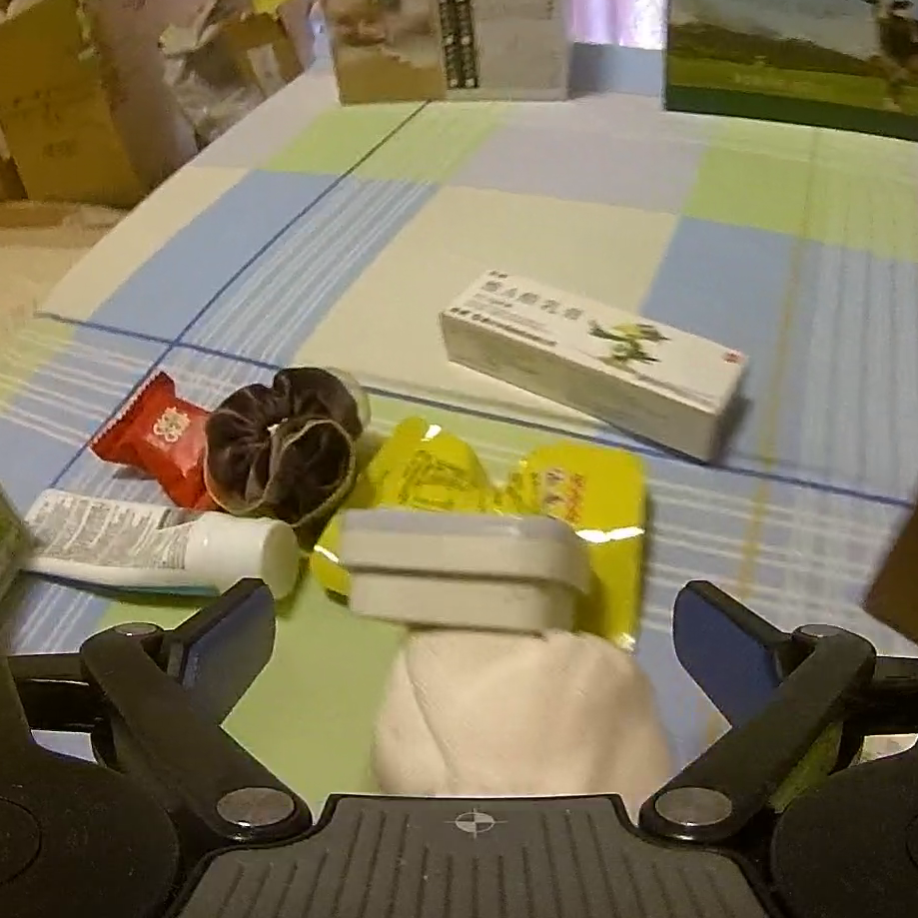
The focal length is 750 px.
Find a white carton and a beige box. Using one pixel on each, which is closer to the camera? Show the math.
White carton: pixel (622, 368), depth ≈ 28.5 cm
Beige box: pixel (456, 3), depth ≈ 47.8 cm
Compare the depths: 28.5 < 47.8
Closer: white carton
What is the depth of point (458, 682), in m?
0.170
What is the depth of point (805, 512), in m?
0.260
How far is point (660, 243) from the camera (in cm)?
38.6
